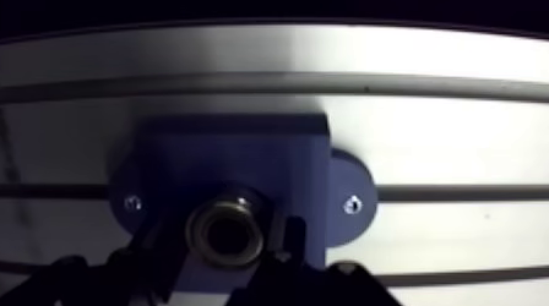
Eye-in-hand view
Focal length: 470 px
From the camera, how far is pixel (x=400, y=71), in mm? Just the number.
184
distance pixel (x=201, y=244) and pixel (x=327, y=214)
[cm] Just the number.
5.1
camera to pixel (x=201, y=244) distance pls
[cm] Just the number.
17.7
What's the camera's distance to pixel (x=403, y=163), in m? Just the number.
0.199
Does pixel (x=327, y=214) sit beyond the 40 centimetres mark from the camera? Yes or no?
no
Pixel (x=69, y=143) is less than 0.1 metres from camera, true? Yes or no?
no
